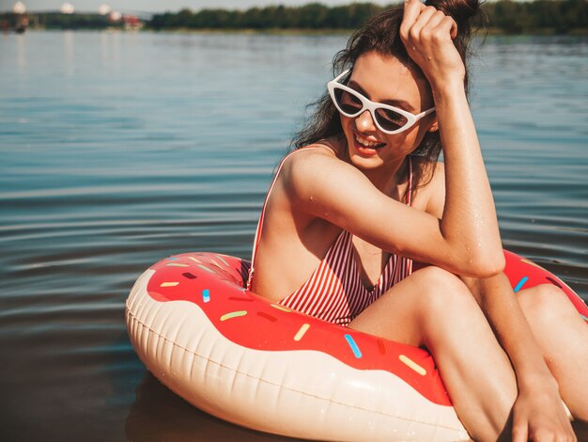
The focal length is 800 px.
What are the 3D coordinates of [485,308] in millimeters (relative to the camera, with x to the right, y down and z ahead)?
(734, 337, 3072)

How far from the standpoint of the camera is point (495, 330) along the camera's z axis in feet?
9.80

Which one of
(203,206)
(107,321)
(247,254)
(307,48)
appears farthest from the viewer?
(307,48)

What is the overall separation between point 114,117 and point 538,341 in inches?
432

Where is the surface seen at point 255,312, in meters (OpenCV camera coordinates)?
(-0.15, 0.35, 3.09)

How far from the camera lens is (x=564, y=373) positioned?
295cm

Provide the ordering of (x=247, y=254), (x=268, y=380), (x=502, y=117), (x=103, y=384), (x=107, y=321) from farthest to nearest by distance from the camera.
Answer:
(x=502, y=117) → (x=247, y=254) → (x=107, y=321) → (x=103, y=384) → (x=268, y=380)

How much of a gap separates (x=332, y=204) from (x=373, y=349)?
21.7 inches

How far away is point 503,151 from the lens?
9.55 metres

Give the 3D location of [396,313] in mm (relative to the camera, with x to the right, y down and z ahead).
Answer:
(382, 343, 2969)

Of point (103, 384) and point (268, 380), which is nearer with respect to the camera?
point (268, 380)

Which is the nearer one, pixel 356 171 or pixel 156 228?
pixel 356 171

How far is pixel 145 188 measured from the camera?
7598 mm

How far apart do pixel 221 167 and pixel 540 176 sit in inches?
132

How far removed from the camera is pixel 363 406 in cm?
284

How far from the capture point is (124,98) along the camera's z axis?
1584cm

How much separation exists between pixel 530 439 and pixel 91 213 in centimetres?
470

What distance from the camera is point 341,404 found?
9.30 feet

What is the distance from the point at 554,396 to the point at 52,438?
1.87 meters

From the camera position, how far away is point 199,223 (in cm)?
632

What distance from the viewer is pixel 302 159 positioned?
3.05m

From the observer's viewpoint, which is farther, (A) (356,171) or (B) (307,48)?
(B) (307,48)

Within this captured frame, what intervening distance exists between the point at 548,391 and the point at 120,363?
203 centimetres
